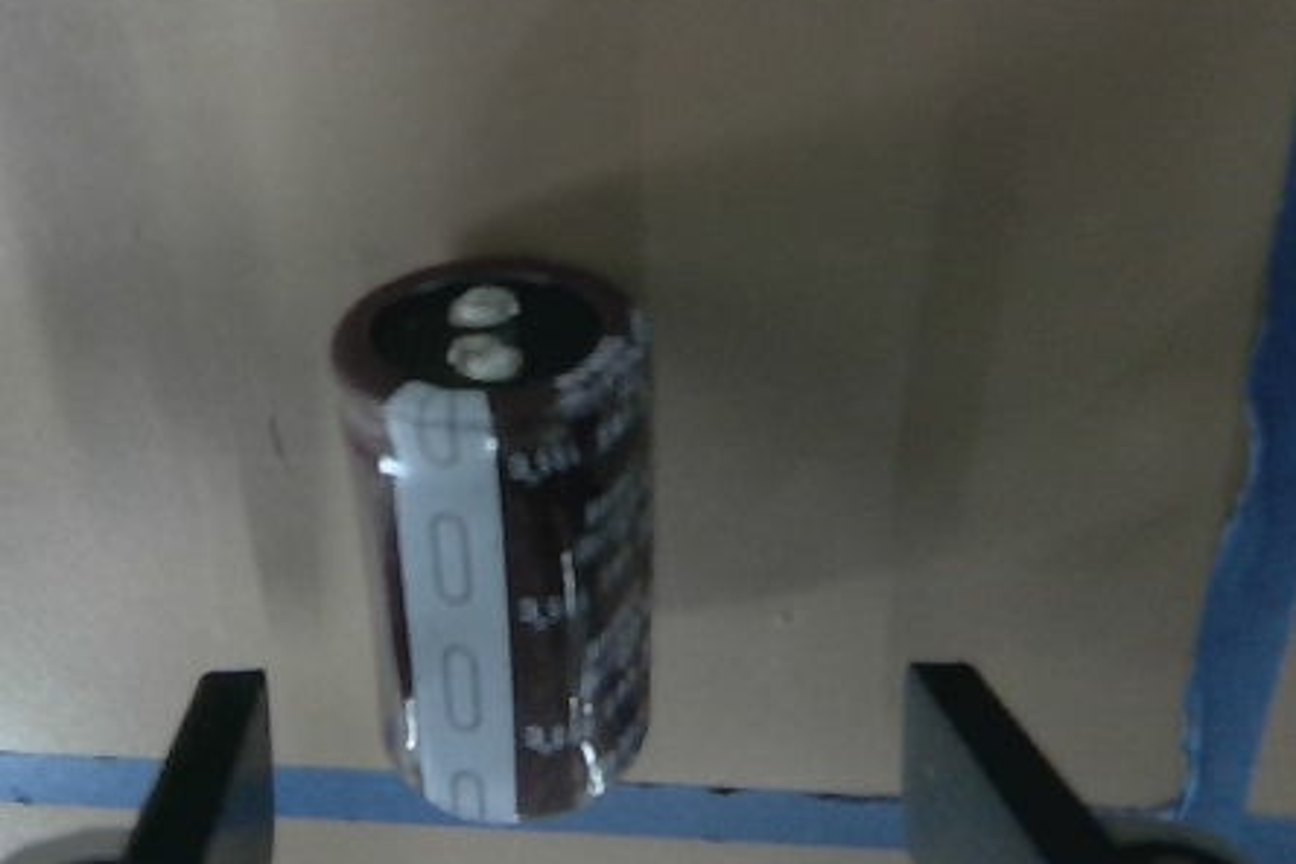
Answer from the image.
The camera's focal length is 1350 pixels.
Prompt: I'd like to know the width of the capacitor. A rough figure will do.
Response: 3 cm

Prompt: depth from camera for the capacitor
A rough figure will do.
Response: 12 cm

Prompt: I'm curious how long the capacitor is. A rough figure will do.
Response: 6 cm

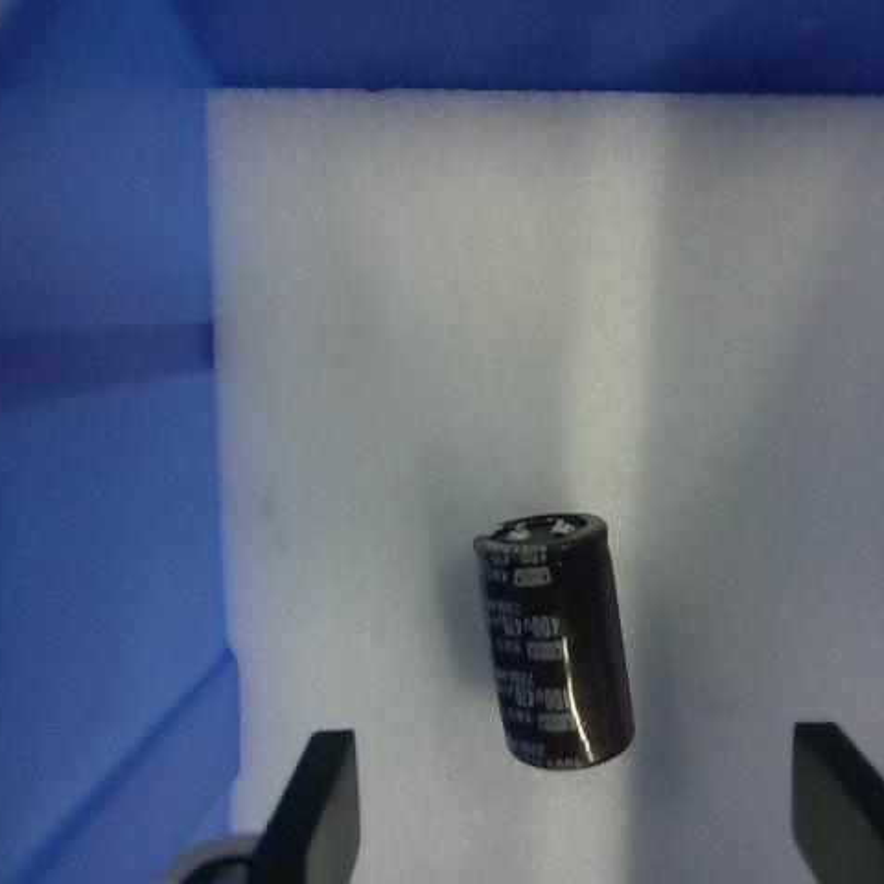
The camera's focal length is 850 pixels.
Prompt: depth from camera for the capacitor
A rough figure will do.
Response: 18 cm

